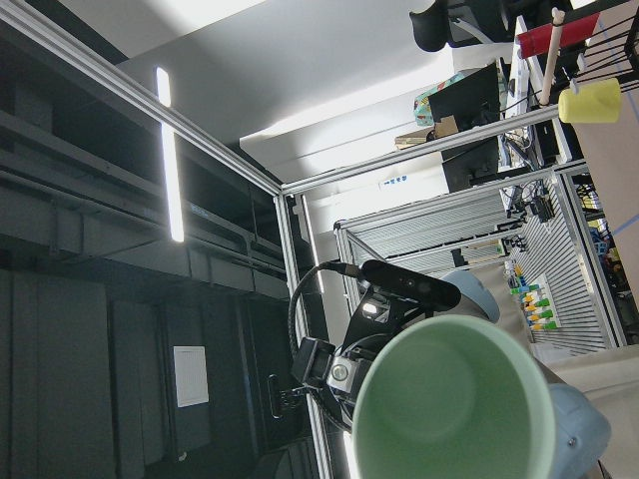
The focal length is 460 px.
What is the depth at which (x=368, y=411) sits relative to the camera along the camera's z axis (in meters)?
0.212

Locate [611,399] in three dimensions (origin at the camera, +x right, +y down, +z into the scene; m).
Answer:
(0.907, 0.504, 1.425)

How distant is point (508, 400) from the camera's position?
0.658 ft

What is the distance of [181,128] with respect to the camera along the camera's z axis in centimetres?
104.9

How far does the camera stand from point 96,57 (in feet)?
2.677

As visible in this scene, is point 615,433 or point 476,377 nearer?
point 476,377

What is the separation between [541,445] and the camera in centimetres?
17.0

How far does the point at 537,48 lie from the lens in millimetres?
1162

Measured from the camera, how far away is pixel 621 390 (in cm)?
142.0

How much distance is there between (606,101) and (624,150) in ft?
1.013

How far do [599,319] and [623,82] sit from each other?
1131mm

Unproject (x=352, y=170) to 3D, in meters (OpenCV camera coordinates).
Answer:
(0.107, -0.219, 1.491)

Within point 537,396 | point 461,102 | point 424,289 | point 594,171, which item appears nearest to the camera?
point 537,396

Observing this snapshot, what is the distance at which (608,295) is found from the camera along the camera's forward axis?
166.7 cm

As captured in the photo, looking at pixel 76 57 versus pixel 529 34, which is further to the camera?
pixel 529 34

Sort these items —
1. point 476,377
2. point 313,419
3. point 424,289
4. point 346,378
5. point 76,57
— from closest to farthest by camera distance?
point 476,377 < point 346,378 < point 424,289 < point 76,57 < point 313,419

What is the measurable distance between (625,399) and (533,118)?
90.8cm

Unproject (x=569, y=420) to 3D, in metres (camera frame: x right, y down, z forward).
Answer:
(0.186, 0.136, 0.341)

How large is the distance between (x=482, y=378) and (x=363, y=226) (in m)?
2.027

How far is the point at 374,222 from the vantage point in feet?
7.256

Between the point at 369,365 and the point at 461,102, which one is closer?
the point at 369,365

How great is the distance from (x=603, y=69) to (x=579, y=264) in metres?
0.965

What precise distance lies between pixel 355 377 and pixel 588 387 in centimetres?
153.0
